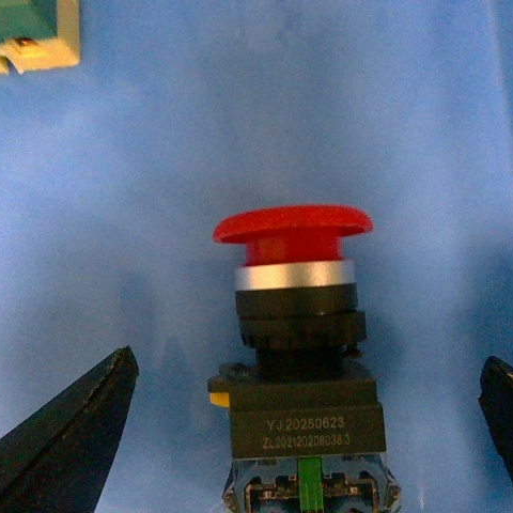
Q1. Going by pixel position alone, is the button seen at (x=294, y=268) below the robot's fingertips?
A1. No.

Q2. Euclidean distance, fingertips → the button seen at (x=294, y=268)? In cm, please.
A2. That's about 2.2 cm.

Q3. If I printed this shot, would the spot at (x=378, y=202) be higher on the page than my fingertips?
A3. Yes.

